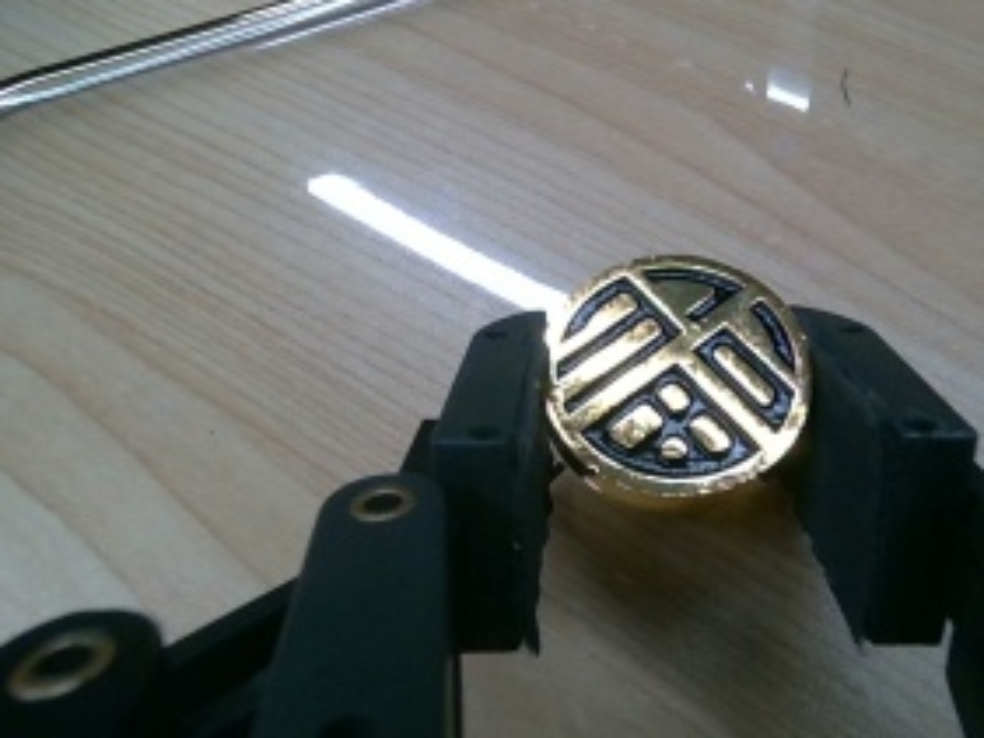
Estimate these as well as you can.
Suppose the image is mirrored across its horizontal midline. Is the lid then left or right of centre?
=> left
If the two objects switched spots, which would shift left in the camera's view, the lid or the round gold knob?
=> the round gold knob
If the round gold knob swapped spots with whatever lies at the centre of the frame, would the round gold knob head right or left?
=> left
